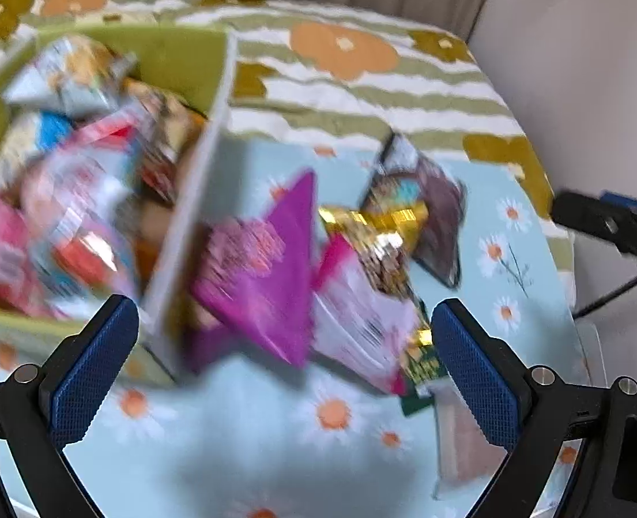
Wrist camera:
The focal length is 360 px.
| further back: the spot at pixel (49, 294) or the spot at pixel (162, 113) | The spot at pixel (162, 113) |
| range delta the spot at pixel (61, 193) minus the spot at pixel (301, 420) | -0.099 m |
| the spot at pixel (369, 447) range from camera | 0.249 m |
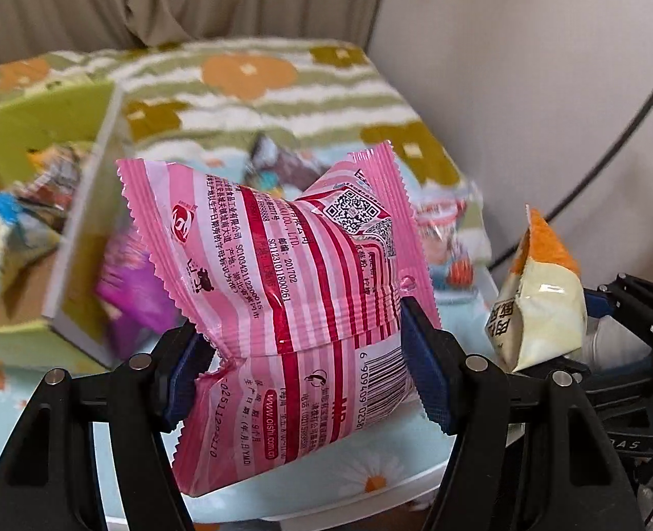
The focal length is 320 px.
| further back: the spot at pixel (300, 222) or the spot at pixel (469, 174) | The spot at pixel (469, 174) |
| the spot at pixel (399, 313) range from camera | 0.114 m |
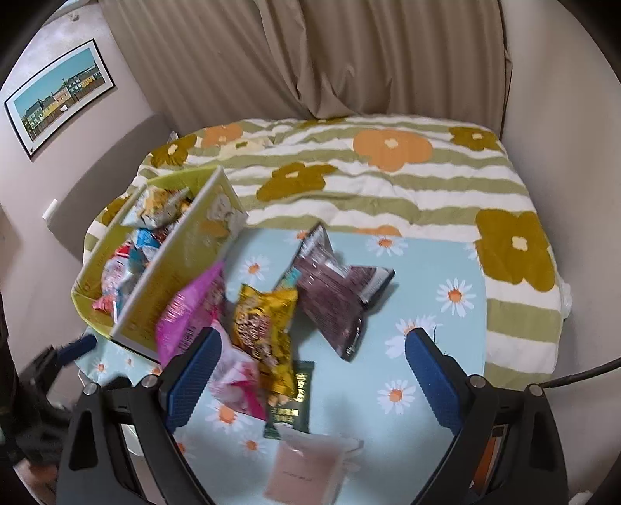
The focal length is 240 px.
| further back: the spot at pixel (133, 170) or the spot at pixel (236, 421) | The spot at pixel (133, 170) |
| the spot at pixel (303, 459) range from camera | 0.172 m |
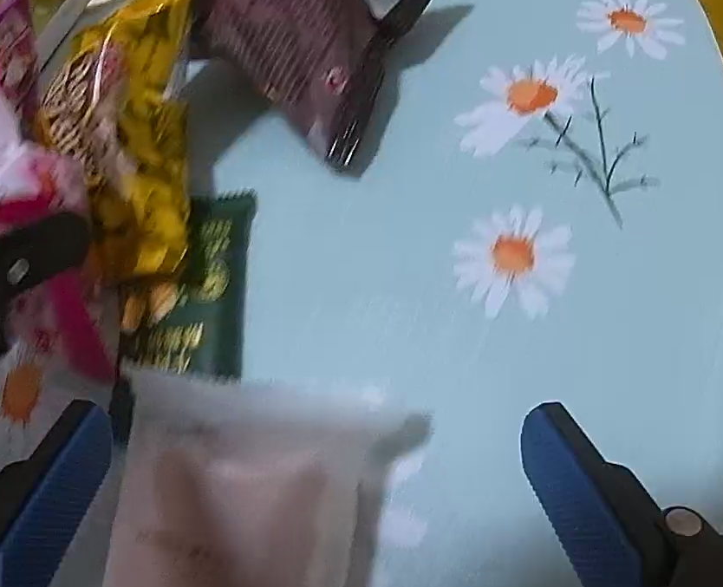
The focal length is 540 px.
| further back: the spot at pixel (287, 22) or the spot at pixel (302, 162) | The spot at pixel (302, 162) |
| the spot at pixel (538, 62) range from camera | 0.203 m |
